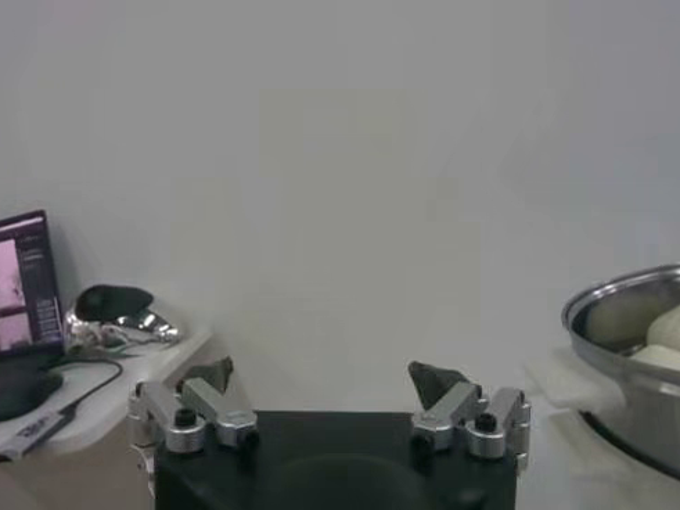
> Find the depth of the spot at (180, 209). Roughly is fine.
The depth is 74 cm.
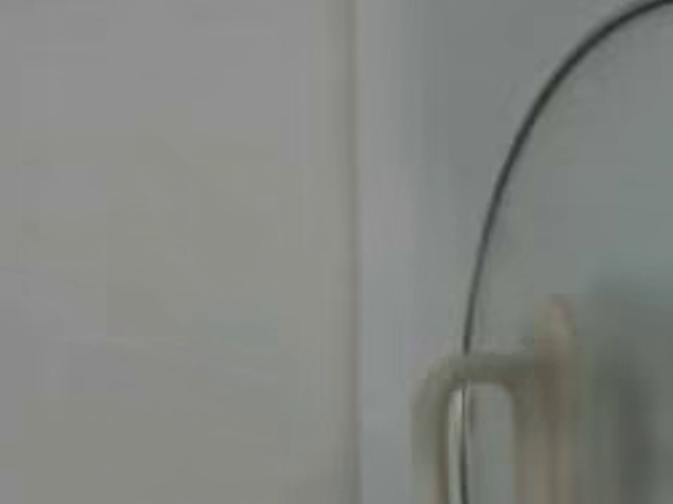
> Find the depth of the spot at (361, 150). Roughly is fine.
The depth is 62 cm.
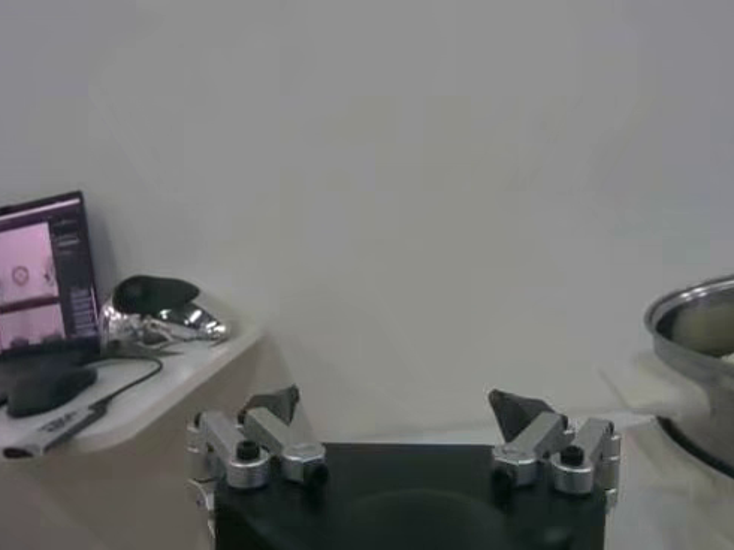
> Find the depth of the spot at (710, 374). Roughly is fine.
The depth is 29 cm.
